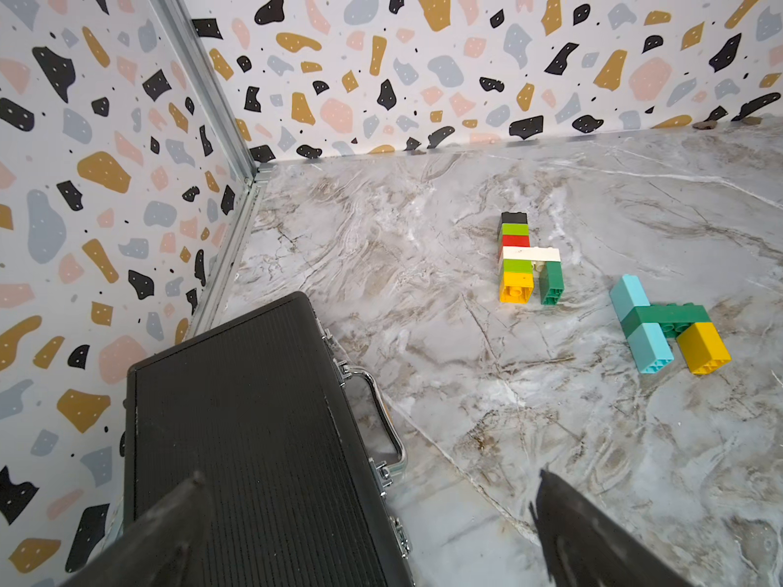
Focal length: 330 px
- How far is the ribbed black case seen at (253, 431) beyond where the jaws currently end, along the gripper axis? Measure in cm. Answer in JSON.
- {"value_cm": 14.9}
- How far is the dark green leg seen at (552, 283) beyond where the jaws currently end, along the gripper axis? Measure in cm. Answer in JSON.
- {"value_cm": 27.8}
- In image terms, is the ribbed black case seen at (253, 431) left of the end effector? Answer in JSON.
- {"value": true}
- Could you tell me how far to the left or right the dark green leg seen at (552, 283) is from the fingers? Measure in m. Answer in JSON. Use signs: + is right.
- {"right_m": 0.203}
